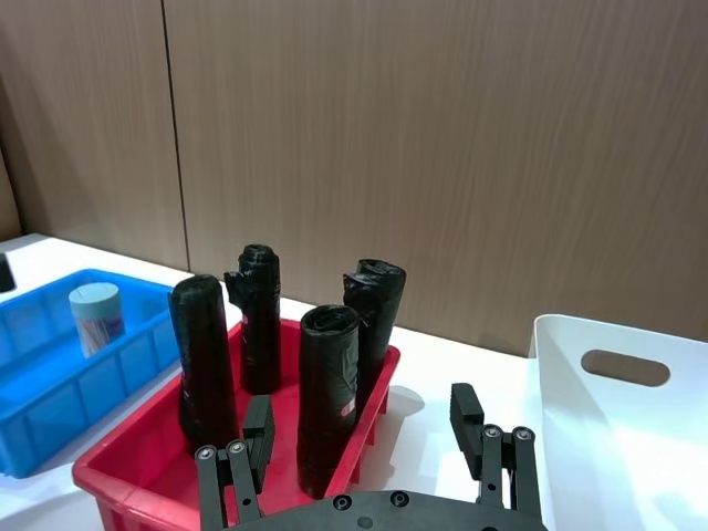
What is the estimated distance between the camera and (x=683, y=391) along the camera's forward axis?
0.419 metres

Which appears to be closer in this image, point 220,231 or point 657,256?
point 657,256

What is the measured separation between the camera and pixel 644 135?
0.440 metres

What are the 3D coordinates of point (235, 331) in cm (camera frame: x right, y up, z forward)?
(-12.3, -6.9, 45.9)

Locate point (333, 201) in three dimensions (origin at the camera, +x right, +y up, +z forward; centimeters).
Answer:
(-2.6, 8.8, 60.1)

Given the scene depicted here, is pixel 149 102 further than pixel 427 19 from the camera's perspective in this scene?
Yes

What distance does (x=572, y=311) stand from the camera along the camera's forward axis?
1.739 feet

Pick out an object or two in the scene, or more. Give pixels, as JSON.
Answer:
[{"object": "clear lidded cotton-swab jar", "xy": [94, 316]}]

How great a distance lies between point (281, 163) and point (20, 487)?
0.448 meters

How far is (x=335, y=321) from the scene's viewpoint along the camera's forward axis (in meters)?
0.312

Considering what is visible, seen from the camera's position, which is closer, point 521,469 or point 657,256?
point 521,469

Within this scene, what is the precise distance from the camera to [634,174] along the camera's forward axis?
45.5 cm

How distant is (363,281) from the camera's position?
391mm

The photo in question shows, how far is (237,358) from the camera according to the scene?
1.520ft

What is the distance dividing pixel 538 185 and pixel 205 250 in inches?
20.15

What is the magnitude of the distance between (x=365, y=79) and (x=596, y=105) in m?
0.257

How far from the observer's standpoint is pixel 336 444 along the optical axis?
13.24 inches

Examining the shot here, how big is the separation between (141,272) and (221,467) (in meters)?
0.684
